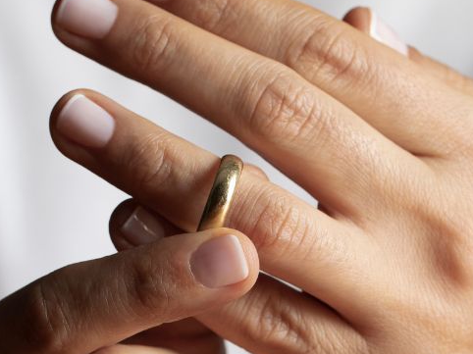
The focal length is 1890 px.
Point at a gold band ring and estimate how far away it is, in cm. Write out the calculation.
Location: (221, 193)
Opposite edges: (201, 231), (235, 155)
Apparent size = sqrt((235 - 201)^2 + (231 - 155)^2) = 83 px
Physical size ≈ 1.8 cm
Distance = focal length * physical size / apparent size = 1890 * 1.8 / 83 = 41.0 cm
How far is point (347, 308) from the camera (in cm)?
42.1
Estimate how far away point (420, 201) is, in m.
0.424
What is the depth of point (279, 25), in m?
0.443
